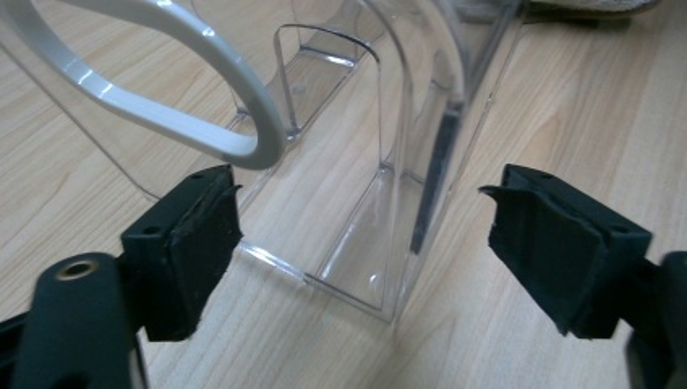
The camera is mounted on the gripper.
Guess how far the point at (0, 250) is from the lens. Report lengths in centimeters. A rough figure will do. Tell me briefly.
The z-distance from the camera to the point at (0, 250) is 19 cm.
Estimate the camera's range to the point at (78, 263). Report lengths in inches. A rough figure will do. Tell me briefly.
In this image, the depth of the point at (78, 263) is roughly 3 in.
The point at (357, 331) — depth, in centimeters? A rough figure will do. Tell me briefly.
In camera coordinates, the point at (357, 331) has a depth of 15 cm.
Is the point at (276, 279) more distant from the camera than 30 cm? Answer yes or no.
No
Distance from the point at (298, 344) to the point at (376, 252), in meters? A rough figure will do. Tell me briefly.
The real-world distance between the point at (376, 252) and the point at (298, 344) is approximately 0.06 m.
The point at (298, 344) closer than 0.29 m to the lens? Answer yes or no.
Yes
